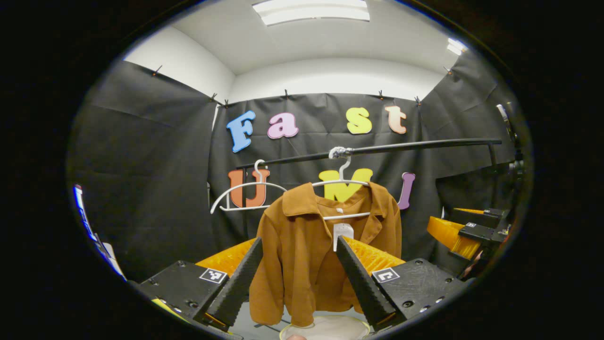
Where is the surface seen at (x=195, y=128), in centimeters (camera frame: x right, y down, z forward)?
(-78.4, -37.1, 86.2)

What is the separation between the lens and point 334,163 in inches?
34.92

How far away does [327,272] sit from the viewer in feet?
1.01

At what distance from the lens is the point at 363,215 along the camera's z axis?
0.33 m

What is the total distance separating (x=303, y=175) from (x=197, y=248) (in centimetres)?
93.0

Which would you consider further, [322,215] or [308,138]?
[308,138]

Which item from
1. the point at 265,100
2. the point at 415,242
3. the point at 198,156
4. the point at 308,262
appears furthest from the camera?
the point at 265,100

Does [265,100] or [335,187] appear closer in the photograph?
[335,187]

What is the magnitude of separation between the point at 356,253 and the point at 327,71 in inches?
85.94

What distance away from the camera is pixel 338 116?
922mm

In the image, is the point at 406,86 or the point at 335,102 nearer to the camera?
the point at 335,102

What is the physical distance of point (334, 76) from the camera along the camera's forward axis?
1516mm

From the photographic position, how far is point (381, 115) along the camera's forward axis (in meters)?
0.85

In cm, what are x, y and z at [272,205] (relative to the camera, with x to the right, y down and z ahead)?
(-6.5, 8.2, 32.9)

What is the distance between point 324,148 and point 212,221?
100.1cm

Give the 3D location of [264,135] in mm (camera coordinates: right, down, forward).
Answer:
(-256, -295, 997)

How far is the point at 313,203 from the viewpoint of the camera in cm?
30.1

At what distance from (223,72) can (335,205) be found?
99.72 inches

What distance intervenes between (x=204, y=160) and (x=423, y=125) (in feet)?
5.37

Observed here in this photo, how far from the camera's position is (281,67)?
1721 mm

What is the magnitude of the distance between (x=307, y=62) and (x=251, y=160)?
193.4 cm

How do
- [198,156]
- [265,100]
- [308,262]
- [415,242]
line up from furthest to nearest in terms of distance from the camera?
[265,100] → [198,156] → [415,242] → [308,262]

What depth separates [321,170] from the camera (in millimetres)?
898
